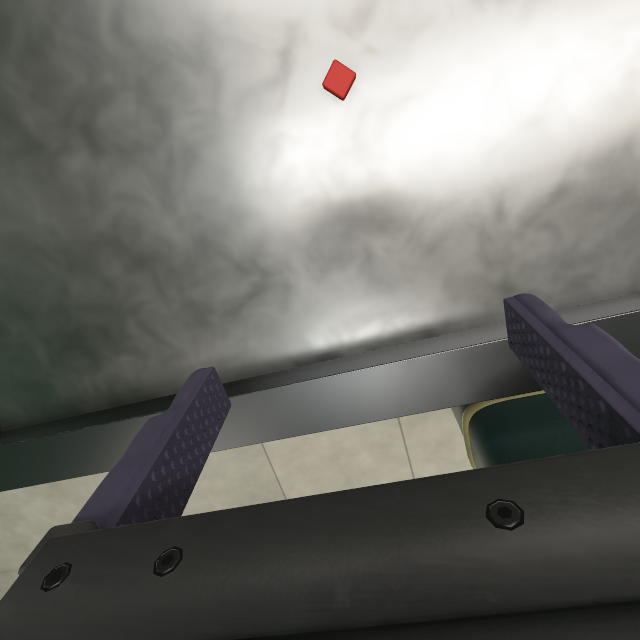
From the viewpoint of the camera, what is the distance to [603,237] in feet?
1.391

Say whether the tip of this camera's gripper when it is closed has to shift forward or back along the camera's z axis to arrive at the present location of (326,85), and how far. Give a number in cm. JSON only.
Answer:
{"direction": "forward", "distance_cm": 21.1}

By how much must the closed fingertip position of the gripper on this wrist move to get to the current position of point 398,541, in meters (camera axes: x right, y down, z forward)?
(-0.003, 0.016, -0.098)

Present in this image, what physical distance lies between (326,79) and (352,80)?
0.024 metres

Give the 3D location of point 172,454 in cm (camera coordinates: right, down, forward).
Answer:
(-4.4, 4.0, 11.8)

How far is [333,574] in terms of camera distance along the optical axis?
0.052 meters

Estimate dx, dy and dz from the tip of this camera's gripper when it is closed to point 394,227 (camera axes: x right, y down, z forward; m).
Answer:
(0.069, -0.116, 0.283)

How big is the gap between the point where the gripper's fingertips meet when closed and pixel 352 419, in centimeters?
36.3

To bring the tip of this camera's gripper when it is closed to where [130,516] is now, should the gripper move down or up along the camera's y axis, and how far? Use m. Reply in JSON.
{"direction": "down", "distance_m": 0.034}

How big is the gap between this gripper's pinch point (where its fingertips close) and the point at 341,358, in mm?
352

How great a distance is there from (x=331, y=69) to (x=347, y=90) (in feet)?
0.074

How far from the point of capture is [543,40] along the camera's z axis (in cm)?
35.8

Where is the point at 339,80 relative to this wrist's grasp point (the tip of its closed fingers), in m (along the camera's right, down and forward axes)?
(0.004, -0.234, 0.209)

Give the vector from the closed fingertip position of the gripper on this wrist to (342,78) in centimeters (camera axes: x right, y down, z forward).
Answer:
(0.7, -23.5, 20.8)

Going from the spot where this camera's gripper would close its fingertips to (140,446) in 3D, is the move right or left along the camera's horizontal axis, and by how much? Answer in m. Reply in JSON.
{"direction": "left", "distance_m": 0.067}

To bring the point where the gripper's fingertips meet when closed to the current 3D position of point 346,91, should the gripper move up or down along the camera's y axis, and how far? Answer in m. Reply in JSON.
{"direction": "up", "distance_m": 0.226}

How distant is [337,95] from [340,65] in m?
0.024

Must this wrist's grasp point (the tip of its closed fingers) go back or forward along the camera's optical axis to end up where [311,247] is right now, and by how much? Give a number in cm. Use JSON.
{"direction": "forward", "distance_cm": 29.9}

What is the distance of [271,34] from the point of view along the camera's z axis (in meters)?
0.370

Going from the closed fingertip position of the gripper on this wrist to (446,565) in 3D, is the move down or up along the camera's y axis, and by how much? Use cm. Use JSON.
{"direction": "down", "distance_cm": 1.6}
